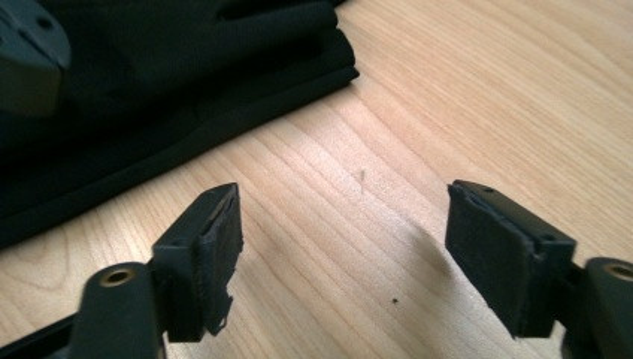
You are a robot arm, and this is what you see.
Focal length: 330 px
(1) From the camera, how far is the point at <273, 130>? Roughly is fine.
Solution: 14 centimeters
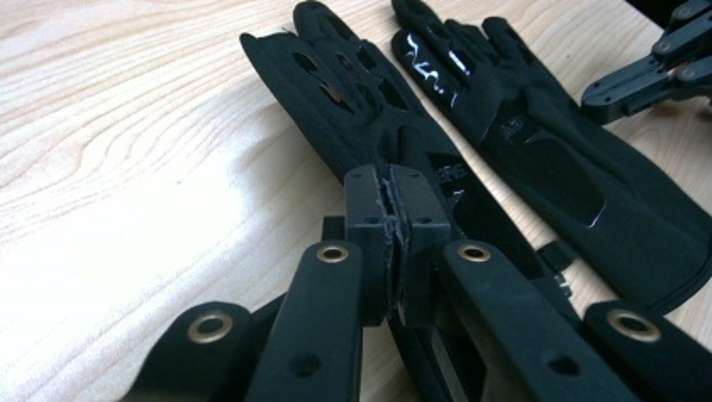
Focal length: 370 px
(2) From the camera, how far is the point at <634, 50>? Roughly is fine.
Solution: 30 centimeters
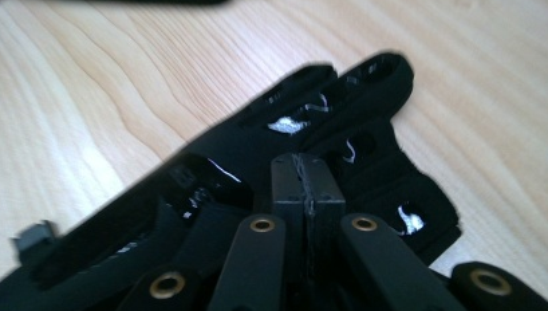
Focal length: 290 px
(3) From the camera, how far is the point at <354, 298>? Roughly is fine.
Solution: 6 centimeters
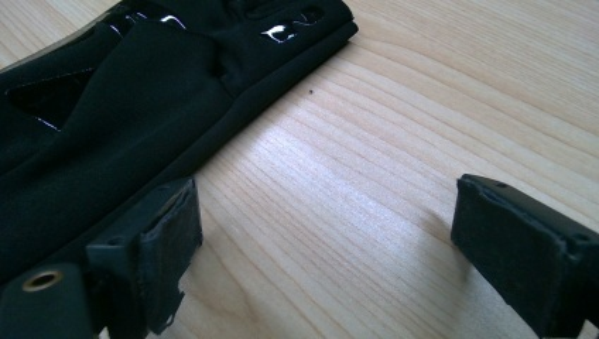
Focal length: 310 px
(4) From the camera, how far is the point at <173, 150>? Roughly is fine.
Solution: 10 centimeters
